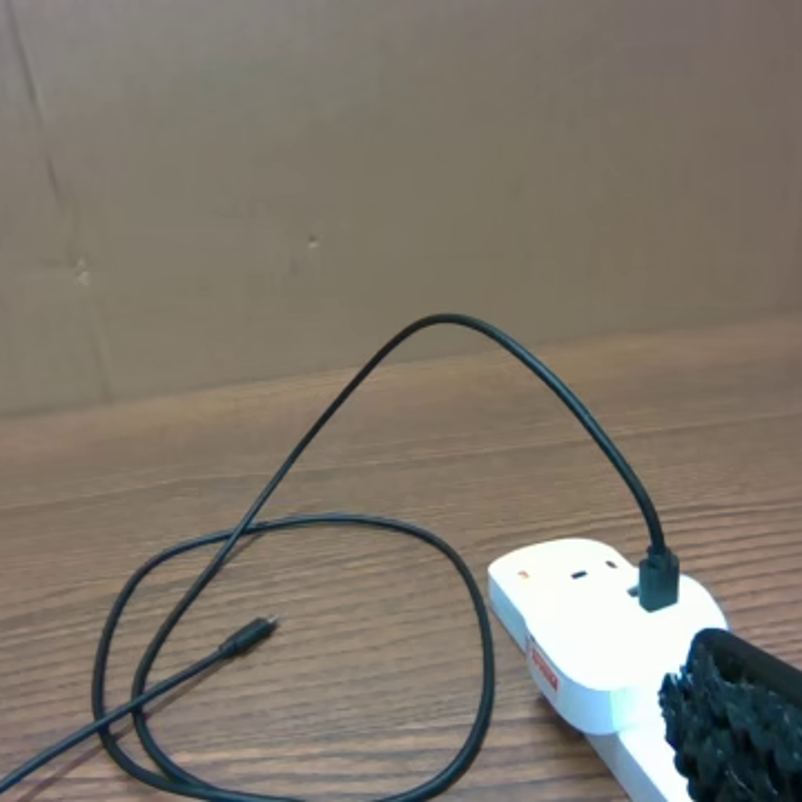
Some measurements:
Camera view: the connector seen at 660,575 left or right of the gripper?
Right

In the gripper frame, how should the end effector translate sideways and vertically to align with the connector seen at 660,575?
11.6 cm to the right; 9.3 cm down

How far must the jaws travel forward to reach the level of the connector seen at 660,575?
13.7 cm

